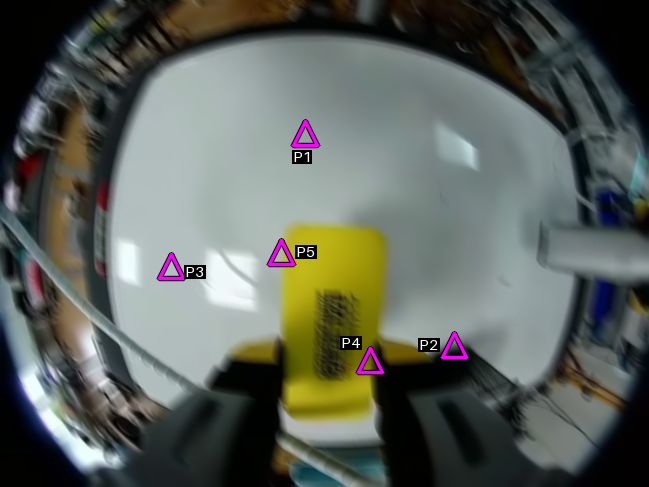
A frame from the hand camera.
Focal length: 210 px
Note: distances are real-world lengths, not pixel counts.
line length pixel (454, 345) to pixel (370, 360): 7.5 inches.
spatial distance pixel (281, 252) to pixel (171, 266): 5.3 inches.
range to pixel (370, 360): 3.6 inches.
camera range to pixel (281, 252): 7.8 inches.
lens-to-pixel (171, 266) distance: 7.7 inches.
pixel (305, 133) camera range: 7.6 inches.
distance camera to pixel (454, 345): 8.2 inches.
